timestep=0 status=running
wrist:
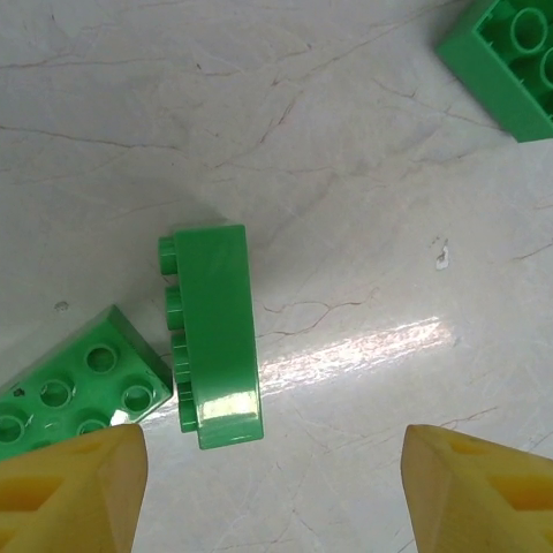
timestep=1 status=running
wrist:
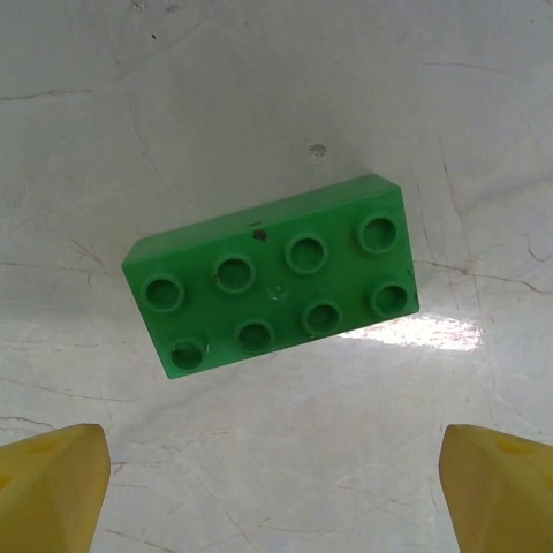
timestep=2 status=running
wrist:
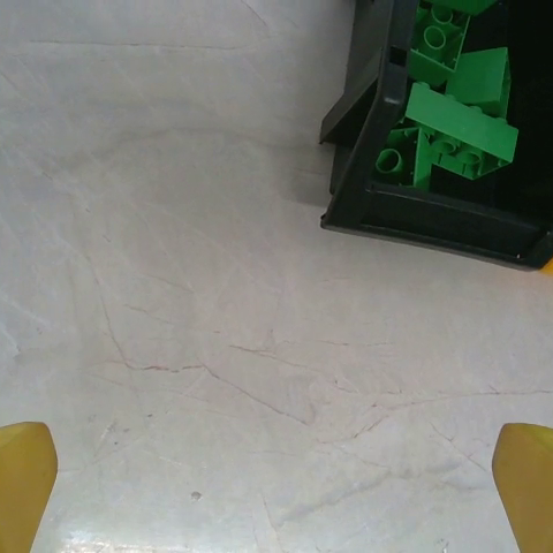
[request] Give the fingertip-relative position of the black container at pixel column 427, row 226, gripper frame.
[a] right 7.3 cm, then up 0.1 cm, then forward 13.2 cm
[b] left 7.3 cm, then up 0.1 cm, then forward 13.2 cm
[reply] [a] right 7.3 cm, then up 0.1 cm, then forward 13.2 cm
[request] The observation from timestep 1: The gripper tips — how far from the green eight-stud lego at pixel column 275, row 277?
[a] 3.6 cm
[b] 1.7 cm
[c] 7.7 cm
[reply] [a] 3.6 cm
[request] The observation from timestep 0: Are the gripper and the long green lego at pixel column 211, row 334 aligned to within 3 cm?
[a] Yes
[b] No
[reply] [a] Yes
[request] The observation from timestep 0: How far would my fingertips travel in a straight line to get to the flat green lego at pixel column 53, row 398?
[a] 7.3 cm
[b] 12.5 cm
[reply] [a] 7.3 cm
